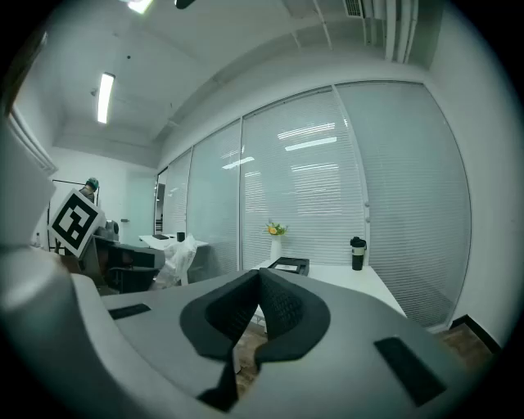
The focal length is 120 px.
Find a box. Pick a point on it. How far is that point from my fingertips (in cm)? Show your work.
Where the fingertips would meet: pixel (254, 264), depth ≈ 10.7 cm
Box: pixel (289, 266), depth ≈ 65.2 cm
Ahead = object depth − fingertip depth = 65.2 − 10.7 = 54.5 cm
Right of the fingertips ≈ 16.1 cm
Down from the fingertips ≈ 28.5 cm
Straight-line distance = √(ahead² + right² + down²) = √(54.5² + 16.1² + 28.5²) = 63.6 cm
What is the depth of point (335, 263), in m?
0.770
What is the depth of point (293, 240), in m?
0.946
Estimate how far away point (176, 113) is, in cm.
211.1
